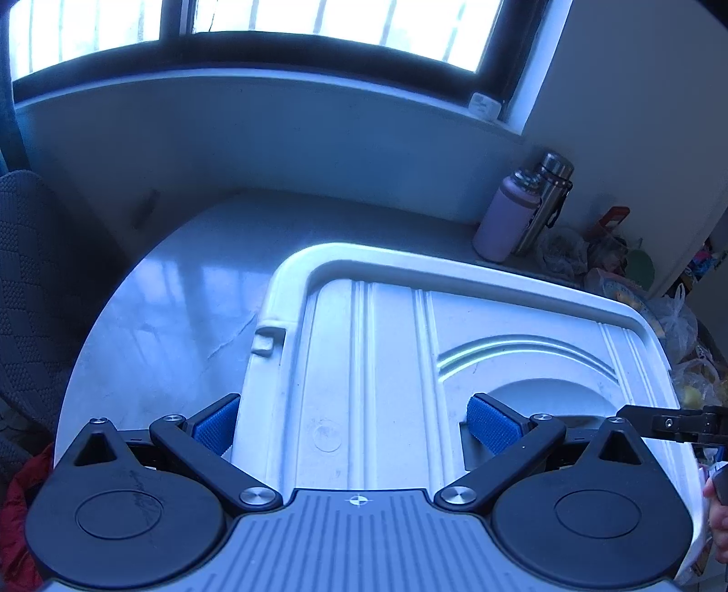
Query: Please report the distance between the lens and pixel (113, 472). Answer in meters. No need to be exact. Leave out the unit.
Result: 0.05
Query: please estimate depth for pixel (194, 451)
Answer in meters. No need to be exact. Leave out the unit.
Result: 0.07
Query: How far is pixel (585, 329) from me, looking through this camera? Answer in meters. No need to be exact. Leave out the unit.
Result: 0.18
Query: For this image, determine the depth of pixel (268, 459). Answer in meters. No need to be exact. Leave out the unit.
Result: 0.10
Query: Does pixel (356, 315) lie farther from the camera than pixel (574, 455)?
Result: Yes.
Query: From pixel (574, 455), how far is pixel (268, 459)? Answer in meters. No need to be exact. Leave out the unit.
Result: 0.10
Query: For the log: distance between pixel (356, 315) and pixel (472, 423)? Answer in meters. No need to be exact. Leave out the unit.
Result: 0.07
Query: Depth reading at pixel (472, 423)? Answer in meters. No need to be exact. Leave out the unit.
Result: 0.13
